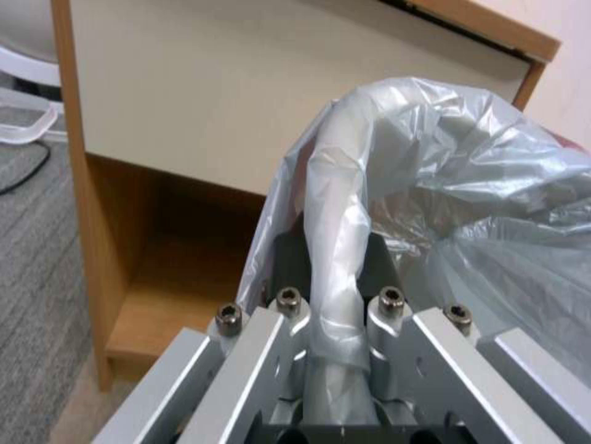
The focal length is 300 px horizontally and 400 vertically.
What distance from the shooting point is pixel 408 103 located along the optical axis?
4.54 inches

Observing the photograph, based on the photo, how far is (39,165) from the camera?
65.4 cm

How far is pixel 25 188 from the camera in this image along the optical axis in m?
0.602

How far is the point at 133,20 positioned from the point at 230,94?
0.251 ft

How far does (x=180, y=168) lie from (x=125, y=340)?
0.220 m

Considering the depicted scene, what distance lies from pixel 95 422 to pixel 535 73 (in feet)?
1.826

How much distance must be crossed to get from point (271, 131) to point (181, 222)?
1.166 feet

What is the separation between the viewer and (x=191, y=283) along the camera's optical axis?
47.3cm

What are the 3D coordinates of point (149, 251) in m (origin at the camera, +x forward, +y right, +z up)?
(0.492, -0.239, -0.036)

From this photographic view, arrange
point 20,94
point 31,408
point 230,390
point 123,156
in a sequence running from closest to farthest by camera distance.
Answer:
point 230,390 → point 123,156 → point 31,408 → point 20,94

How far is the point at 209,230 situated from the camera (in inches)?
22.26

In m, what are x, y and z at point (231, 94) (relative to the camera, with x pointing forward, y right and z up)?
(0.246, -0.052, 0.078)

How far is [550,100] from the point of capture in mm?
664

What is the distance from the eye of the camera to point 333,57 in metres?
0.237

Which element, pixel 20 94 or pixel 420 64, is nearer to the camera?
pixel 420 64

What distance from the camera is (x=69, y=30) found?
0.703 feet

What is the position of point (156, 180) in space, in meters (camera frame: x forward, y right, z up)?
(0.502, -0.232, 0.053)

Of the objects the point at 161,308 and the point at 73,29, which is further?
the point at 161,308

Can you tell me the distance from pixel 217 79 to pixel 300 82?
0.067 m

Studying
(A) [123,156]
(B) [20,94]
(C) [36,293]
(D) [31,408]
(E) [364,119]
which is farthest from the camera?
(B) [20,94]

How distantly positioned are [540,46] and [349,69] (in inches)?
5.88

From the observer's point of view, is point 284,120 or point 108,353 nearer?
point 284,120

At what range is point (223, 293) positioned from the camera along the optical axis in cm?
48.0
